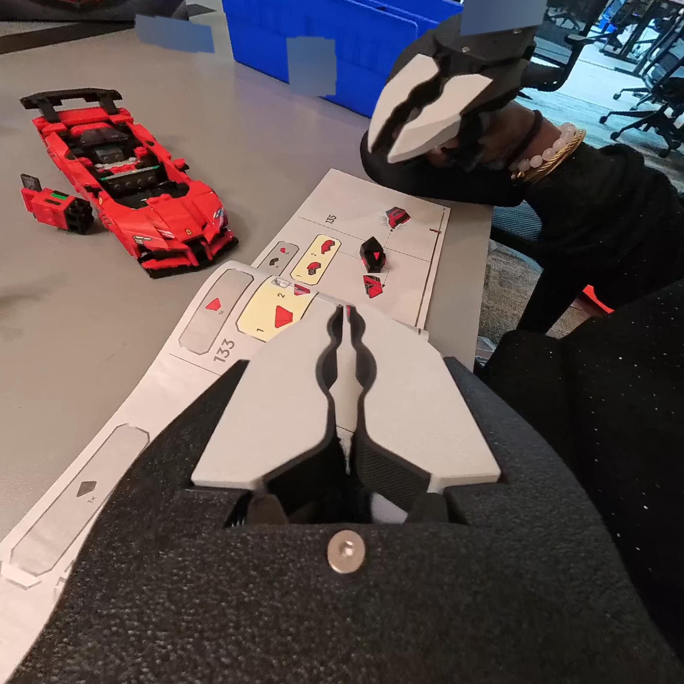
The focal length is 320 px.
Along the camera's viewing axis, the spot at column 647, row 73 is 287 cm out.
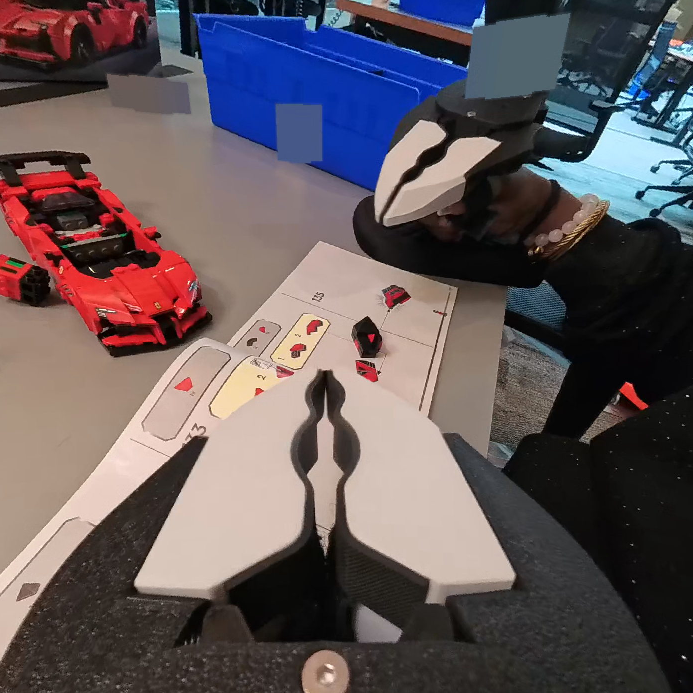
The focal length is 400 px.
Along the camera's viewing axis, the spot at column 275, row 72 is 47 cm out.
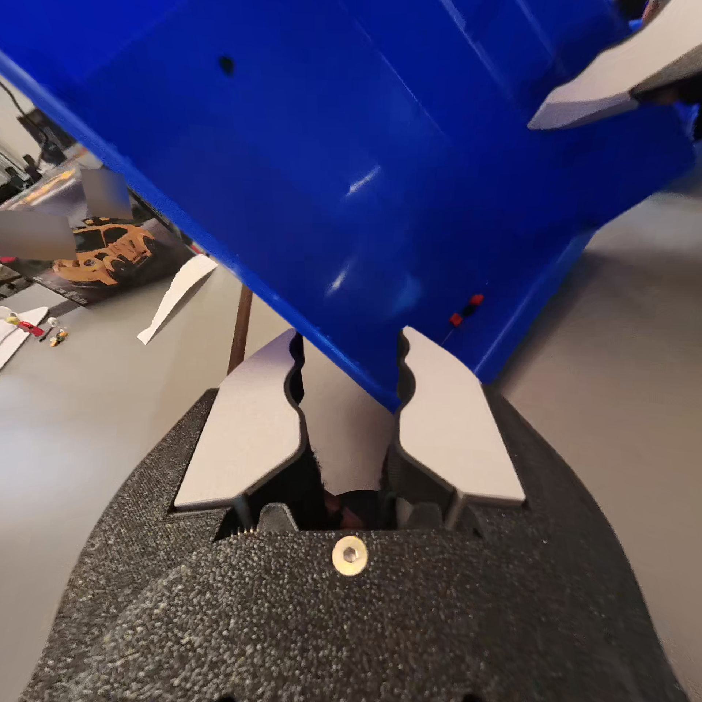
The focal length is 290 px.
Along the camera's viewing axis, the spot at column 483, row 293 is 22 cm out.
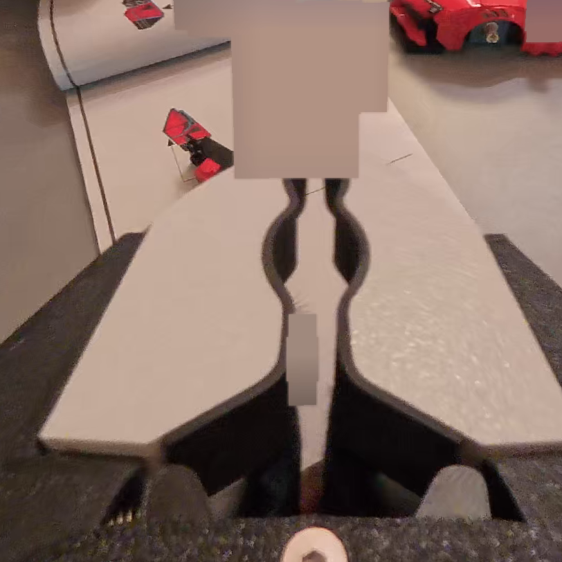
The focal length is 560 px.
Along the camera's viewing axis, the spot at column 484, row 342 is 8 cm out.
